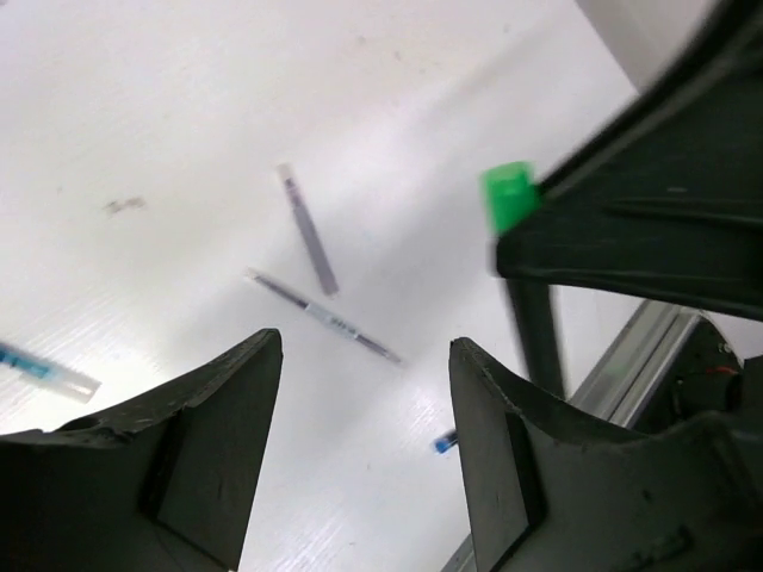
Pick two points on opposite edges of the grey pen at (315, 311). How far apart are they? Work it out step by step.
True size ≈ 14.8 cm
Edge pixels: (248, 270), (400, 363)
Size in pixels = √((400 - 248)² + (363 - 270)²) = 178 px
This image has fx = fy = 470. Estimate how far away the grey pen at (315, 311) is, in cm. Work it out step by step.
Depth = focal length × true size / size in pixels = 470 × 14.8 / 178 = 39.1 cm
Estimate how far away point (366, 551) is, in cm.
36.9
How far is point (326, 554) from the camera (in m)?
0.36
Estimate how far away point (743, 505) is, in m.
0.03
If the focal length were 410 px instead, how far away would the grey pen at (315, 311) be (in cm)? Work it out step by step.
Depth = focal length × true size / size in pixels = 410 × 14.8 / 178 = 34.1 cm
